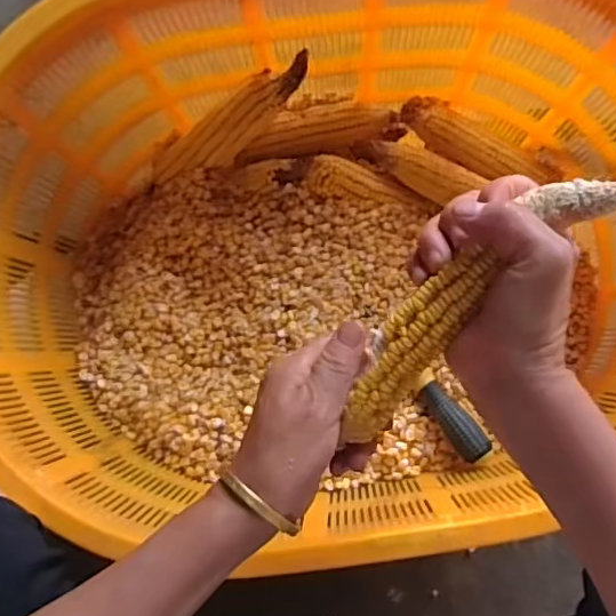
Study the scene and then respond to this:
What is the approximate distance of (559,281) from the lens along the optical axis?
300mm

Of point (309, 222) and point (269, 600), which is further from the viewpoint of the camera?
point (269, 600)

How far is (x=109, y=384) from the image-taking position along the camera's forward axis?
63.7cm

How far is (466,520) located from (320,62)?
437 mm

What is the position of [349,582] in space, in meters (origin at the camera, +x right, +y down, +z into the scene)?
(0.051, 0.343, 0.771)

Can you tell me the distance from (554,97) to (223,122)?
32.5 centimetres

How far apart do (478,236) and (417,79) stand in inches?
16.57

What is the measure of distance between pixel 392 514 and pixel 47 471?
0.271m

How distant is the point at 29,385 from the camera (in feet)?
1.858

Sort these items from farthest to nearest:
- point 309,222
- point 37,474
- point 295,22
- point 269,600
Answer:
point 269,600, point 309,222, point 295,22, point 37,474

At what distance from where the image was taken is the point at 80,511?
0.485 m

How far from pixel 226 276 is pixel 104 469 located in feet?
0.726

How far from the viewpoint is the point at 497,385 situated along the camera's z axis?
312 mm

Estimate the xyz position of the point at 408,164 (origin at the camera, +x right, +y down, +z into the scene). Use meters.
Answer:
(0.103, -0.144, 0.655)

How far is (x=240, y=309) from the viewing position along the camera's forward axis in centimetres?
64.3

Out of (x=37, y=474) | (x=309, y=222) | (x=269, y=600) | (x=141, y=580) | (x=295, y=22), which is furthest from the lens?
(x=269, y=600)

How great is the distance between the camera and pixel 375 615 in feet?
2.505

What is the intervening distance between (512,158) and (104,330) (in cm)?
45.7

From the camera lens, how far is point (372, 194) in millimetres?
656

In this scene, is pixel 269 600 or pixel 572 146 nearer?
pixel 572 146

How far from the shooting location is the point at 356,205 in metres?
0.652

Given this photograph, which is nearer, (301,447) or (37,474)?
(301,447)

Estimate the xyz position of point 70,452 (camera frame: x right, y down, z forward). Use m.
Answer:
(-0.199, 0.122, 0.546)
